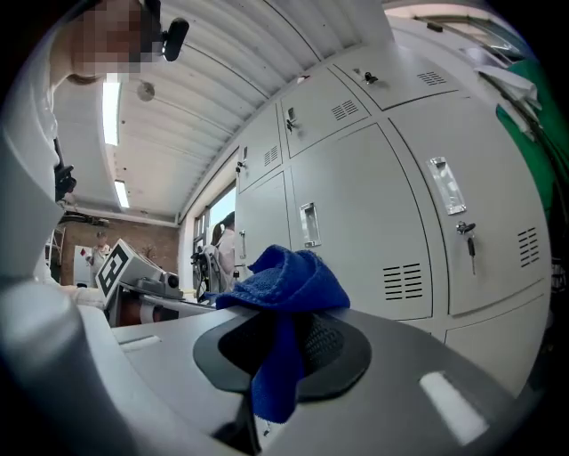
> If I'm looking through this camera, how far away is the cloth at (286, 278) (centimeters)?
8 centimeters
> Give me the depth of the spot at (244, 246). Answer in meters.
0.49 meters
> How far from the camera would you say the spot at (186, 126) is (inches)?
51 inches
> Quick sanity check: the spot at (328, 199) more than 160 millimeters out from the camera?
Yes
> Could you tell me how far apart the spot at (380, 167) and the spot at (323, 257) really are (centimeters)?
23 centimeters
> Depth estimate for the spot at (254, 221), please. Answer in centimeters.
47 centimeters
